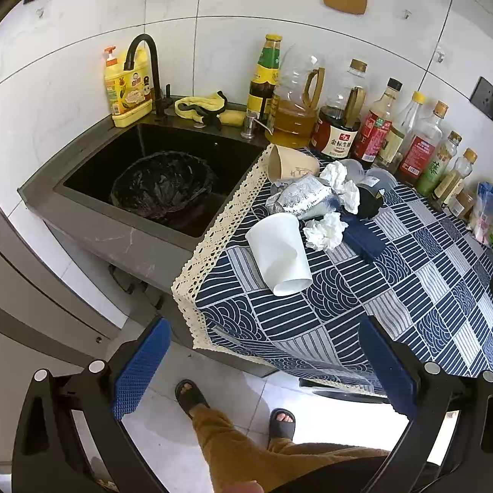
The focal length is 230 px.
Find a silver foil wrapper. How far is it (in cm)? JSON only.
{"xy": [308, 199], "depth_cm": 31.0}
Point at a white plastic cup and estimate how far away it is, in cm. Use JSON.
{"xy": [274, 240], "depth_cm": 29.0}
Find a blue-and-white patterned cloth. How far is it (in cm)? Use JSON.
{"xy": [426, 290], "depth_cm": 34.9}
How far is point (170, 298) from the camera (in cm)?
37.8
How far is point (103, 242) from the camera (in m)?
0.310
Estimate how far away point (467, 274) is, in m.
0.394
